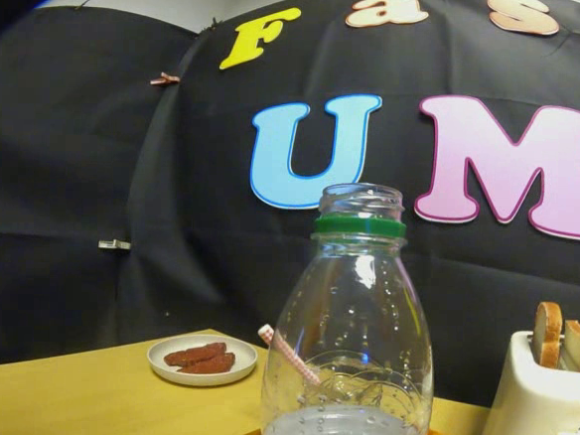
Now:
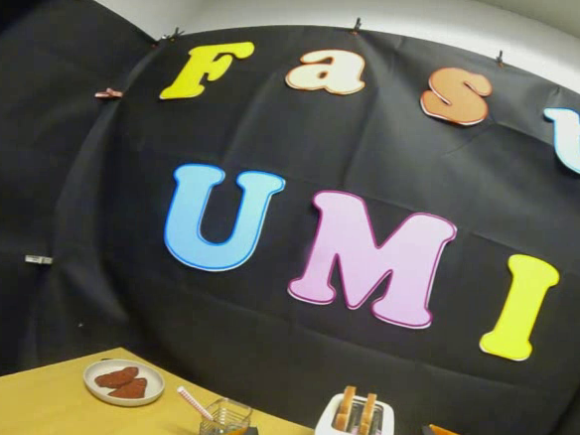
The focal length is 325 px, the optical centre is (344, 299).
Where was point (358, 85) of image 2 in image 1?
[422, 15]
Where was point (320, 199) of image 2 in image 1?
[429, 105]
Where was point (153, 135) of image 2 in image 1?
[221, 100]
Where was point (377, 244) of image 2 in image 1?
[513, 141]
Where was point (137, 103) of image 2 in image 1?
[197, 80]
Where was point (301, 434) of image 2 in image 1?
[454, 407]
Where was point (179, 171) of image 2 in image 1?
[257, 117]
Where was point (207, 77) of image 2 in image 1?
[263, 41]
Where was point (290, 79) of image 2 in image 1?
[351, 22]
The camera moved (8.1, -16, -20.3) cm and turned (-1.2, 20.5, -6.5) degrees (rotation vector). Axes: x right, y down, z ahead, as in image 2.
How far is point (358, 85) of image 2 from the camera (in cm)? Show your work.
Match in image 1: (422, 15)
Lens distortion: too large to triangulate
Depth by eye: about 73.4 cm
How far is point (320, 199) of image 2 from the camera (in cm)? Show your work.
Match in image 1: (429, 105)
Lens distortion: too large to triangulate
Depth by eye: about 75.4 cm
